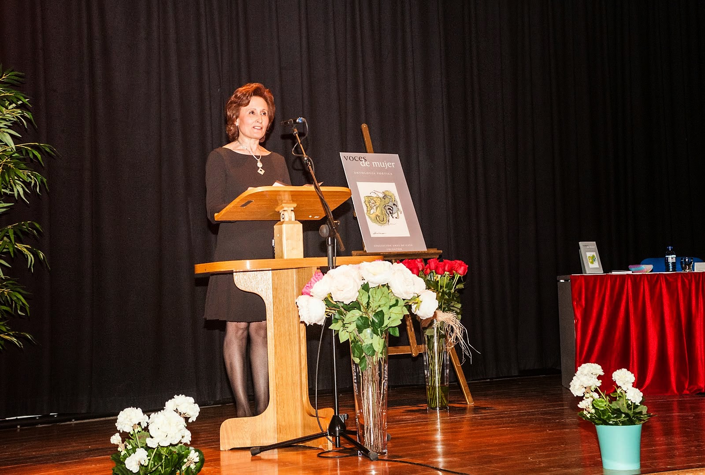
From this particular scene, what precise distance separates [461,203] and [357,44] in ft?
4.97

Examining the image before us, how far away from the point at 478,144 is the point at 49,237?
3.34 meters

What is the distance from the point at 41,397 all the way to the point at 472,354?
10.3 feet

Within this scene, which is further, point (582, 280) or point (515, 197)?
point (515, 197)

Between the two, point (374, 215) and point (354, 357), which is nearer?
point (354, 357)

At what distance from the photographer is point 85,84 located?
4.41m

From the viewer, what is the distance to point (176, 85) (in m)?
4.64

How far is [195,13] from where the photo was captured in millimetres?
4730

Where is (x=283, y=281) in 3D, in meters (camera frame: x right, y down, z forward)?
(-0.31, 0.19, 2.94)

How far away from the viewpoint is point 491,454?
279 cm

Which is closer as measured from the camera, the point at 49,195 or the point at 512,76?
the point at 49,195

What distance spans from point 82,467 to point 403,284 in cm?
163

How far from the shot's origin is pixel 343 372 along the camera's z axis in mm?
4906

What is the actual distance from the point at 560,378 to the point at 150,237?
328cm

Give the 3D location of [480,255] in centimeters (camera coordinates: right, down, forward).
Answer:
(105, 14, 546)

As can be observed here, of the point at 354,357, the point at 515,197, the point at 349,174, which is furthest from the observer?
the point at 515,197

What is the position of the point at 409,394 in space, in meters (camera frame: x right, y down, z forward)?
(0.40, 1.11, 4.72)

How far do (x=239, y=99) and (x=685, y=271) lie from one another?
312 cm

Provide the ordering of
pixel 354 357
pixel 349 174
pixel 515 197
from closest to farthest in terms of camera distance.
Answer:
1. pixel 354 357
2. pixel 349 174
3. pixel 515 197

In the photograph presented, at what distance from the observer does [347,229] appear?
5.08 m

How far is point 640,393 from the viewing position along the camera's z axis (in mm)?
2391

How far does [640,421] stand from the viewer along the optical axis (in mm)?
2418

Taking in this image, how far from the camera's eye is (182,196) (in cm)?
459
